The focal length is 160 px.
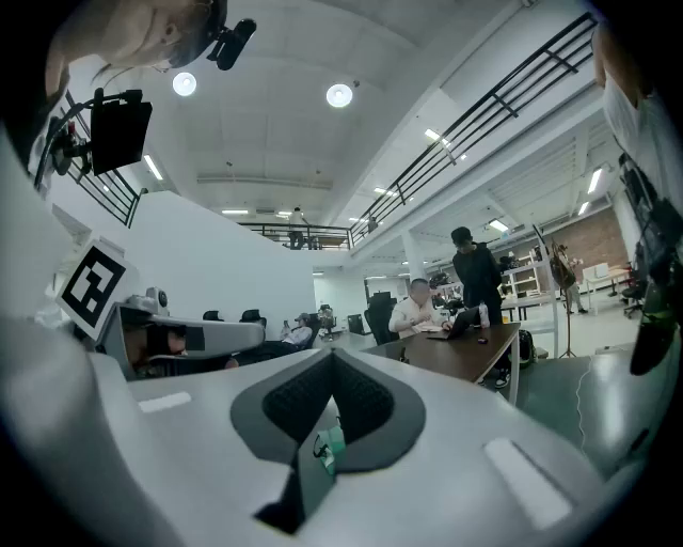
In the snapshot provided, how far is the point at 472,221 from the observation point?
3206mm

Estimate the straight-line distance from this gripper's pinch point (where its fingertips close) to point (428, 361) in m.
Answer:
0.87

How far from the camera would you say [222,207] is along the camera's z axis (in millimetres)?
6036

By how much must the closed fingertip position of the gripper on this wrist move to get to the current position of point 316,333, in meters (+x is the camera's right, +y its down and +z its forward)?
(-0.336, 0.956, 2.290)

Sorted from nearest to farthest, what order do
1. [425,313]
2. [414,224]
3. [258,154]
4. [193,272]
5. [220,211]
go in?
1. [425,313]
2. [193,272]
3. [414,224]
4. [258,154]
5. [220,211]

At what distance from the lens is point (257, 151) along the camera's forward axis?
4196 millimetres

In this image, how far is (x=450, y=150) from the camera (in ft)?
6.77

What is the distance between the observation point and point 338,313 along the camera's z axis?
559.1cm

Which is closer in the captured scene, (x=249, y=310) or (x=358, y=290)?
(x=249, y=310)

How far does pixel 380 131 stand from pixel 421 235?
289.6 centimetres

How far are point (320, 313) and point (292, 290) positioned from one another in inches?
99.49

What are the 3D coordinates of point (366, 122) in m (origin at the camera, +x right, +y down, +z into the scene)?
(0.790, -4.124, 3.589)

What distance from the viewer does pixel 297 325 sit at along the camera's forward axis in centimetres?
266.6

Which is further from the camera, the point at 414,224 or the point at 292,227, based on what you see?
the point at 292,227

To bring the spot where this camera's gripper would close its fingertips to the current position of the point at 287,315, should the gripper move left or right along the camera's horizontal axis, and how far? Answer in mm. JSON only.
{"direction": "left", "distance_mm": 862}

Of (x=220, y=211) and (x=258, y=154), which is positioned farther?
(x=220, y=211)

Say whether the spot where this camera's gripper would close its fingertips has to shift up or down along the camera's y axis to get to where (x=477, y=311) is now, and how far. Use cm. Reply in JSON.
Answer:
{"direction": "down", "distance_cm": 28.1}

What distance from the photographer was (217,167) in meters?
4.25

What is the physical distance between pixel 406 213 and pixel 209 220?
12.175 ft

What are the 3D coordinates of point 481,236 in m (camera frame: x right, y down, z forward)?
(3.987, -0.899, 3.585)

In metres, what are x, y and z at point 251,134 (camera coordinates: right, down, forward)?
(-2.562, -3.967, 3.581)

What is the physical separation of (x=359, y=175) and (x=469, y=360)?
17.141 ft

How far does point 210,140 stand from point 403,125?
5402mm

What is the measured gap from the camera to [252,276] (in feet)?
8.53

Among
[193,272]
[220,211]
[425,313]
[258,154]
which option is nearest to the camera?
[425,313]

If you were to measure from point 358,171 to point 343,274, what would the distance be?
361.3 cm

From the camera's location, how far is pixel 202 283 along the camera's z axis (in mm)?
2196
